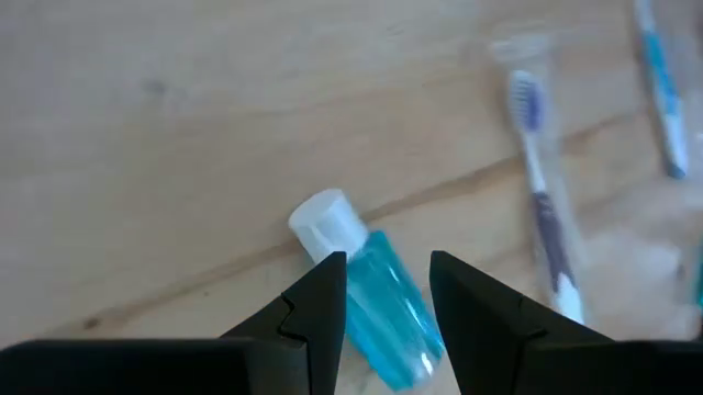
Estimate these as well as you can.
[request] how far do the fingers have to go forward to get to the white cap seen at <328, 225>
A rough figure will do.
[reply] 2 centimeters ahead.
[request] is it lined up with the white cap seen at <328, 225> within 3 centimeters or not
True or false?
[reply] true
